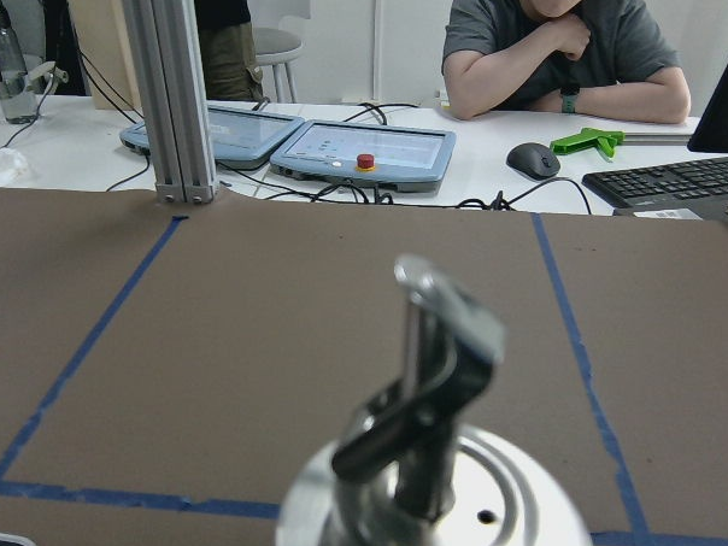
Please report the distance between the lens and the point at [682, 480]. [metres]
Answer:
0.353
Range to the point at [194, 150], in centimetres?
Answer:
60.1
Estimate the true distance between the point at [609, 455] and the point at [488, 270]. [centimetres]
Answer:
22.0
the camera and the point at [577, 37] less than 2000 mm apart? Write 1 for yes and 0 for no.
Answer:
1
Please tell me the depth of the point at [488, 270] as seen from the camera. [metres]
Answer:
0.546
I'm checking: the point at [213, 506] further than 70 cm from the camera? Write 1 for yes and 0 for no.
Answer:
0
